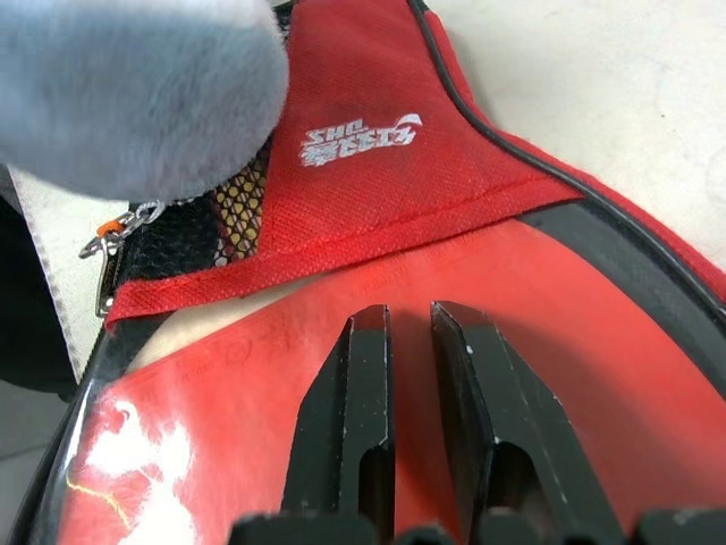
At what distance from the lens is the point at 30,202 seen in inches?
7.36

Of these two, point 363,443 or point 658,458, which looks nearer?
point 363,443

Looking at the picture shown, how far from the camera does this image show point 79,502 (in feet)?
0.322

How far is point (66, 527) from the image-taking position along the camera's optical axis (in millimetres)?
96

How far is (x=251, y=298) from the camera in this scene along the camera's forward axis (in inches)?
4.83

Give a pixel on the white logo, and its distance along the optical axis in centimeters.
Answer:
[354, 143], 13.2 centimeters

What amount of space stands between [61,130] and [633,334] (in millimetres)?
129

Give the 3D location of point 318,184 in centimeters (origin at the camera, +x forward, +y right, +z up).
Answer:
(12.6, -1.2, 2.4)

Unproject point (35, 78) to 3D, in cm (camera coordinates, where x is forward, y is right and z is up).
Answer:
(8.1, -6.0, 3.5)

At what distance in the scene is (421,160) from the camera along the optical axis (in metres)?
0.127

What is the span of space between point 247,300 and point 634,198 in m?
0.111

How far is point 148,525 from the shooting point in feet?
0.318

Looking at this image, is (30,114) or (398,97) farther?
(398,97)

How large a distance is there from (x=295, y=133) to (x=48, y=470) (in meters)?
0.109

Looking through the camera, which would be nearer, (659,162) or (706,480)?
(706,480)

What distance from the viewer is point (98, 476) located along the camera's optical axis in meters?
0.101

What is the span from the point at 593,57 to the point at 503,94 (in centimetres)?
3.3

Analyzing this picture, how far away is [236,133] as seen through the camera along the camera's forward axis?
0.112 m
